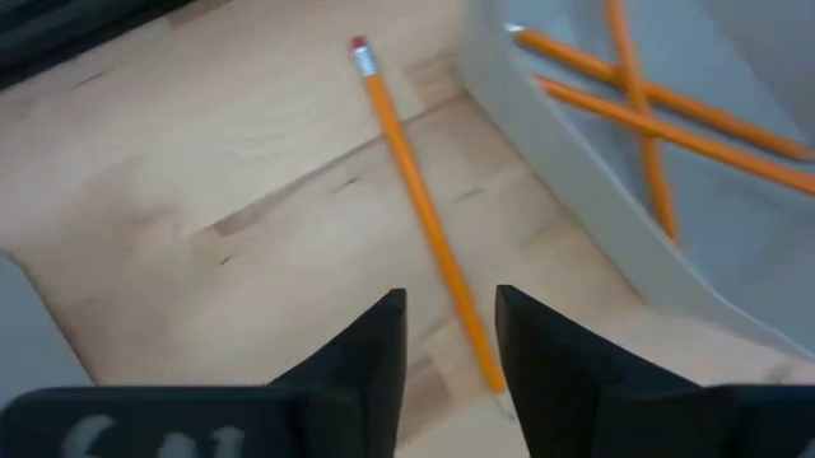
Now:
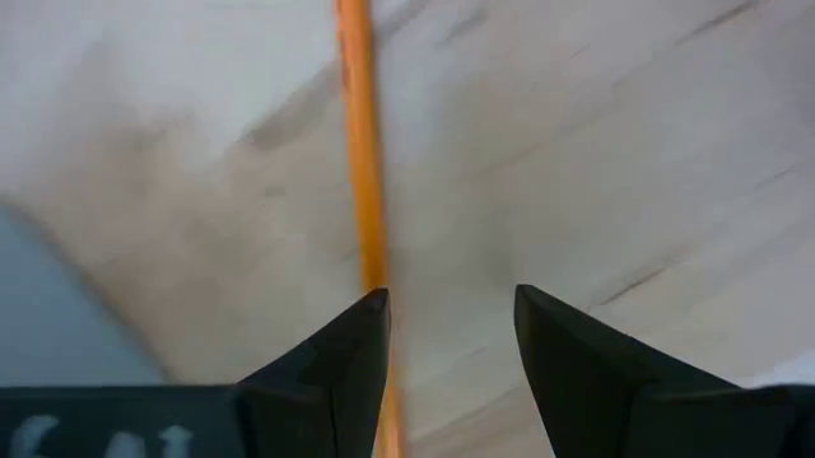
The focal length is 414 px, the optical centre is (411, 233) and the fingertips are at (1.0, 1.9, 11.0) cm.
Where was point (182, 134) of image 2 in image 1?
[168, 219]
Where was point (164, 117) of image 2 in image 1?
[158, 208]
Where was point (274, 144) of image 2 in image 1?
[230, 231]
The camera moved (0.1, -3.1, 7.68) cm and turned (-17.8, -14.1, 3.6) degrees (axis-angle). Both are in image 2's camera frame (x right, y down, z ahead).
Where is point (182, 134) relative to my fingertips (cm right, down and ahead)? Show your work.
Match in image 1: (168, 219)
Lens distortion: small
With the camera's turn undone = (168, 219) rotated by (17.8, 14.1, -3.6) degrees = (277, 105)
Shift in x = 277 - 182 = 95 px
Pixels from centre = 277 - 411 = -134 px
Depth = (focal length · move right - pixels from centre · move ahead) / shift = (414 · 0.1 - (-134) · 7.68) / 95 = (41.4 - (-1029.12)) / 95 = 1070.52 / 95 = 11.3 cm
Right of the camera = (x - centre x) · depth / focal length = (182 - 411) · 11.3 / 414 = -6.3 cm
Down from the camera = (y - centre y) · depth / focal length = (134 - 233) · 11.3 / 414 = -2.7 cm
From the fingertips = (right, down, depth) - fingertips = (-6.3, -2.7, 11.3) - (1.0, 1.9, 11.0) = (-7.3, -4.6, 0.3) cm
Would the fingertips close on that exact spot? no
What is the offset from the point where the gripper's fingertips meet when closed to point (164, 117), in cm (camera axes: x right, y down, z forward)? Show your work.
Match in image 1: (158, 208)
Lens distortion: small
With the camera's turn undone = (158, 208) rotated by (17.8, 14.1, -3.6) degrees = (267, 95)
Shift in x = 267 - 164 = 103 px
Pixels from centre = 267 - 411 = -144 px
Depth = (focal length · move right - pixels from centre · move ahead) / shift = (414 · 0.1 - (-144) · 7.68) / 103 = (41.4 - (-1105.92)) / 103 = 1147.32 / 103 = 11.1 cm
Right of the camera = (x - centre x) · depth / focal length = (164 - 411) · 11.1 / 414 = -6.6 cm
Down from the camera = (y - centre y) · depth / focal length = (117 - 233) · 11.1 / 414 = -3.1 cm
From the fingertips = (right, down, depth) - fingertips = (-6.6, -3.1, 11.1) - (1.0, 1.9, 11.0) = (-7.6, -5.0, 0.1) cm
Would the fingertips close on that exact spot? no
